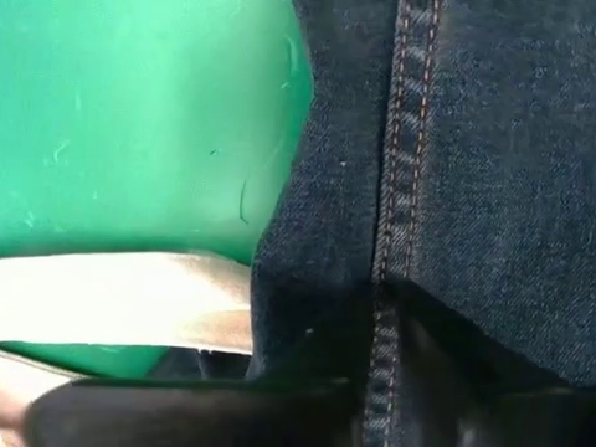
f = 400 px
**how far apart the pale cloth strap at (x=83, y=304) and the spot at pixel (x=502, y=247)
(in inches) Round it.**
6

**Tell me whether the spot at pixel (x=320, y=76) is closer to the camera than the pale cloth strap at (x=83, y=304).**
yes

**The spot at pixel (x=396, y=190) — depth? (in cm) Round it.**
11

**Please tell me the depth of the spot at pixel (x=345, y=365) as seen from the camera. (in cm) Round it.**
6

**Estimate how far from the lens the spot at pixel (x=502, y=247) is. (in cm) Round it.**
12

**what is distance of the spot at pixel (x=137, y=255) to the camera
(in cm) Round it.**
16

